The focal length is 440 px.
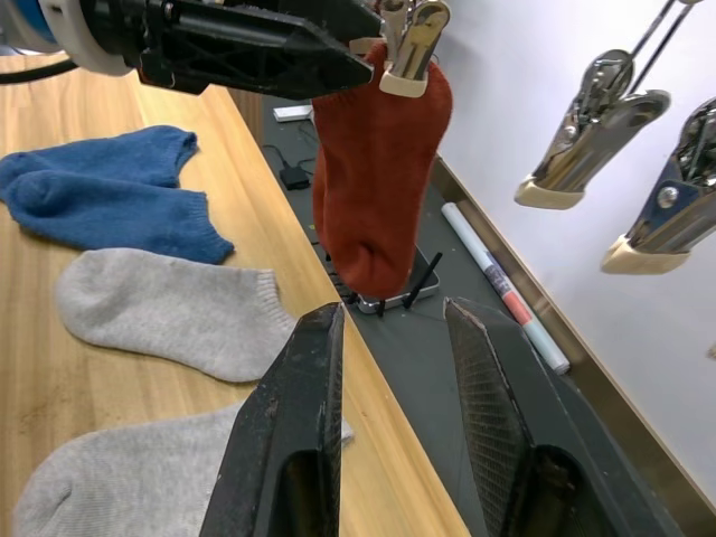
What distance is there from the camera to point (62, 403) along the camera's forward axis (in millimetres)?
273

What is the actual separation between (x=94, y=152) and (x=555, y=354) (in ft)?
3.520

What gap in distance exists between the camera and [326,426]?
0.206 feet

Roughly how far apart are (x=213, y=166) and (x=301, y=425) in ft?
1.406

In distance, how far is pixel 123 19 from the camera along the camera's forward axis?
15.8cm

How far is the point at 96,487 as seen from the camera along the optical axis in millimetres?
239

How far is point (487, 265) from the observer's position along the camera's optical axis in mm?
1240

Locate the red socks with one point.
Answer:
(380, 180)

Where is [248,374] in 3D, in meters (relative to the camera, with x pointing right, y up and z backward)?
(-0.076, -0.074, -0.297)

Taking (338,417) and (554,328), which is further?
(554,328)

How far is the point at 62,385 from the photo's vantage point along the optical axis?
11.07 inches

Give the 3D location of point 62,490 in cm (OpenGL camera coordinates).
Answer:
(-15.9, -12.0, -23.0)

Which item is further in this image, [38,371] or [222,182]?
[222,182]

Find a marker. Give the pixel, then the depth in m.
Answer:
(503,294), 1.198 m

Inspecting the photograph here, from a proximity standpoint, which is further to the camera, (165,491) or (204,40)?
(165,491)

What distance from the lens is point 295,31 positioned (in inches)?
5.86

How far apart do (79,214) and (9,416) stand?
6.61 inches

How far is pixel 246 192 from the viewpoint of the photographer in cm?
43.1

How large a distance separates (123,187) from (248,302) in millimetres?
165
